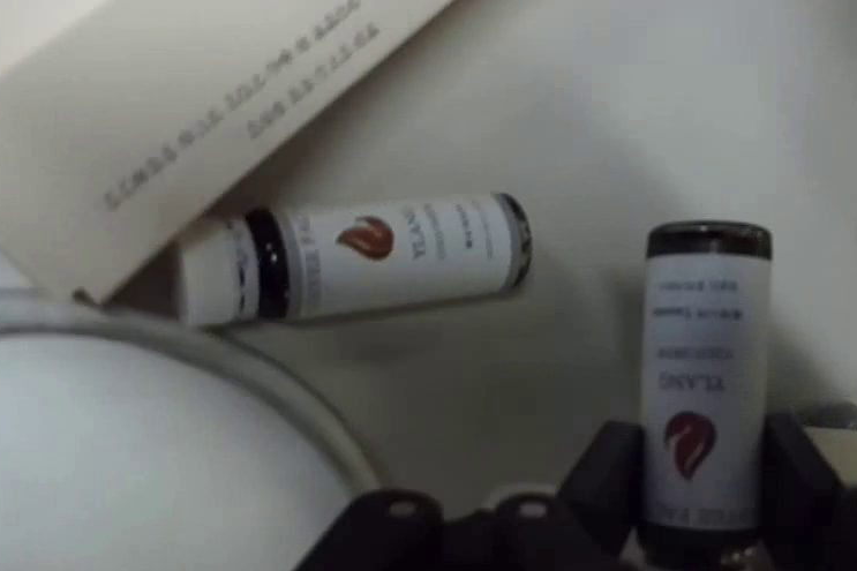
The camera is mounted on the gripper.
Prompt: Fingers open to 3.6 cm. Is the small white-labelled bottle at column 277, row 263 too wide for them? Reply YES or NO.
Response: NO

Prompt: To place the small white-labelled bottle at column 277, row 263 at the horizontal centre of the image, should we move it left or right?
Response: right

